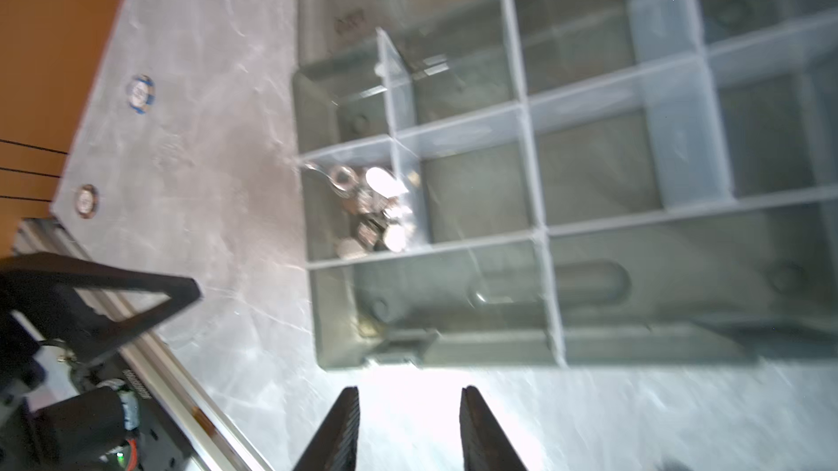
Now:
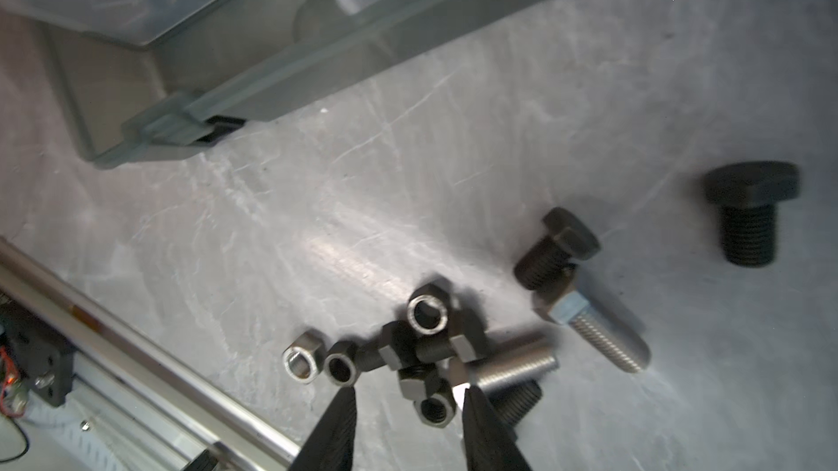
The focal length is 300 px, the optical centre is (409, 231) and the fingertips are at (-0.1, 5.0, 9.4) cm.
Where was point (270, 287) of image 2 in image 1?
[402, 460]
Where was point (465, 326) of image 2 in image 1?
out of view
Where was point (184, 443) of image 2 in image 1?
out of view
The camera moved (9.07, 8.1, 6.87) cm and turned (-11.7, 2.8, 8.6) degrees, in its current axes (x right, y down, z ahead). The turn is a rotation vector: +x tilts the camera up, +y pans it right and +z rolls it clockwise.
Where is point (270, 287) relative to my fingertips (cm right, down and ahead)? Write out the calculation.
Same point in image 1: (402, 460)
Lens distortion: small
Without the rotation = (402, 460) rotated by (11.7, -2.8, -8.6) degrees = (415, 375)
Disparity in x = 415 - 270 = 145 px
Pixels from centre = 415 - 409 = 6 px
Depth = (focal length · move right - pixels from centre · move ahead) / disparity = (300 · 9.07 - 6 · 6.87) / 145 = (2721 - 41.22) / 145 = 2679.78 / 145 = 18.5 cm
Right of the camera ≈ -8.6 cm
Down from the camera ≈ 3.2 cm
Offset = (right, down, depth) - fingertips = (-8.6, 3.2, 18.5) - (-0.1, 5.0, 9.4) = (-8.5, -1.8, 9.1) cm
Between the fingers? no
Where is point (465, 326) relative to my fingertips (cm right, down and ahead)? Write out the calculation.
Same point in image 1: out of view, so can't triangulate
Estimated depth ≈ 13.9 cm
Right of the camera ≈ 2.6 cm
Down from the camera ≈ 4.1 cm
Offset = (right, down, depth) - fingertips = (2.6, 4.1, 13.9) - (-0.1, 5.0, 9.4) = (2.7, -0.9, 4.5) cm
Between the fingers? no
